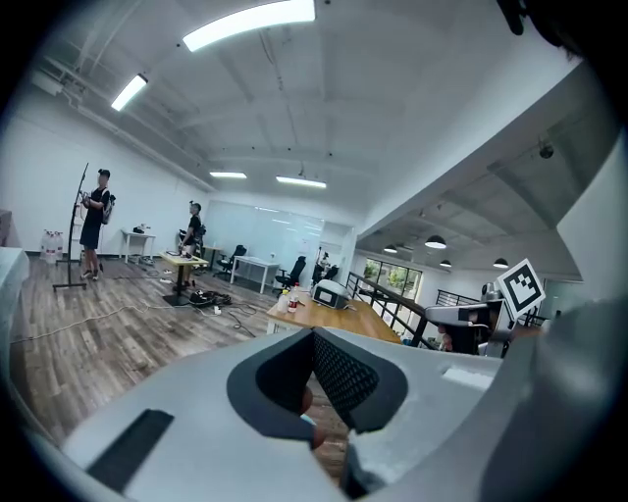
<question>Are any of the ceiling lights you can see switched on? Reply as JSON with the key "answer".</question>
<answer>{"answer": "yes"}</answer>
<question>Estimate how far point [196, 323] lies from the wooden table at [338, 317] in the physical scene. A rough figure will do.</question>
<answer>Just about 1.9 metres.</answer>
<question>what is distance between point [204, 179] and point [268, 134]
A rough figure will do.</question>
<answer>I'd say 3.0 metres.</answer>
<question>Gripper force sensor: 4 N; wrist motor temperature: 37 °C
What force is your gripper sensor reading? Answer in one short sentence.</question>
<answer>My gripper force sensor reads 4 N.</answer>
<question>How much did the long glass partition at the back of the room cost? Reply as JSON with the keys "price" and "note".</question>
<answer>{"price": null, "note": "The photo doesn't show what the glass partition cost, so I can't tell."}</answer>
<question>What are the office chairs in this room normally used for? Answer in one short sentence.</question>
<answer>They are normally used for sitting on, usually while working at a desk.</answer>
